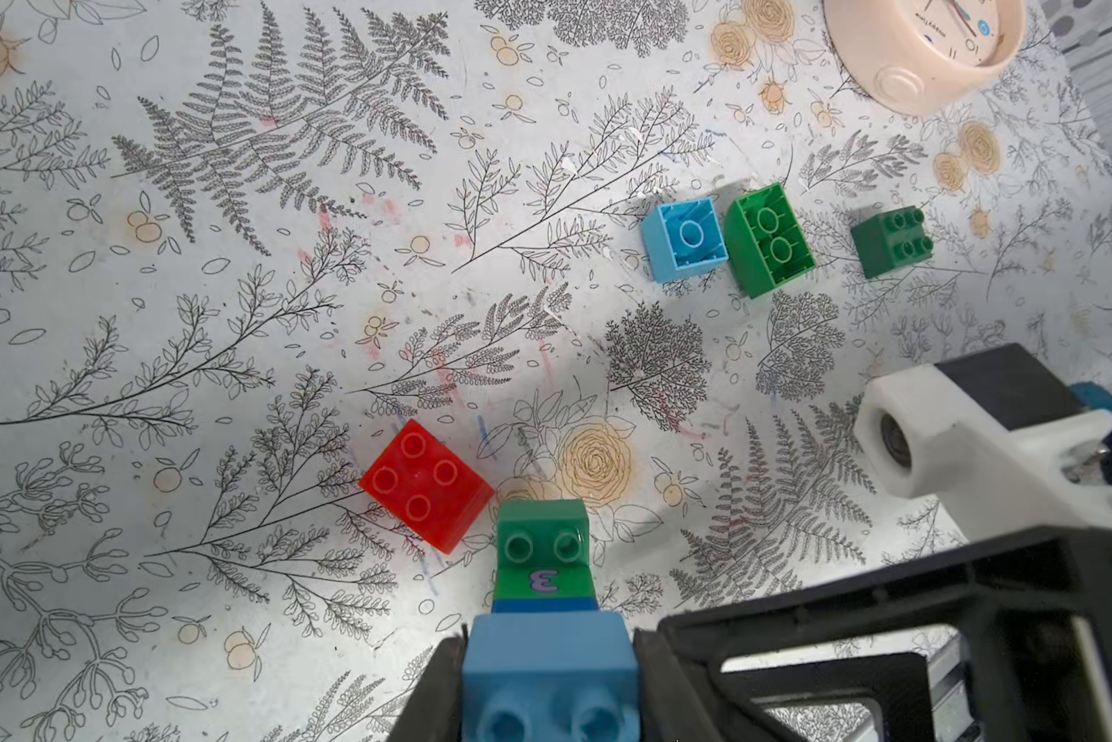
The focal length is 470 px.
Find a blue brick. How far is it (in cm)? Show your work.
Location: (682, 231)
Endpoints: (647, 248), (720, 229)
Apparent size = √((720 - 647)² + (248 - 229)²) = 75 px
True size ≈ 3.8 cm
Depth = focal length × true size / apparent size = 470 × 3.8 / 75 = 23.8 cm
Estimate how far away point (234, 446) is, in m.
0.189
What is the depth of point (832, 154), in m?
0.295
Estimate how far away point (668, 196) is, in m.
0.258
